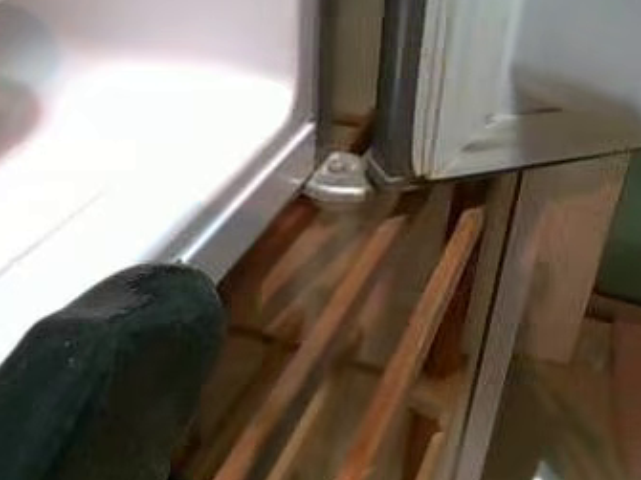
In camera coordinates, the point at (138, 358) has a depth of 3.0 inches.
In camera coordinates, the point at (10, 278) has a depth of 7.4 inches.
In camera coordinates, the point at (318, 102) has a depth of 11.5 inches.
In camera coordinates, the point at (473, 343) has a depth of 20.6 inches.
In camera coordinates, the point at (182, 125) has a depth of 10.1 inches.
In camera coordinates, the point at (161, 444) has a depth of 3.4 inches.
Looking through the camera, the point at (60, 459) is about 2.5 inches away.
The point at (182, 125) and the point at (161, 444) sit about 7.2 inches from each other.
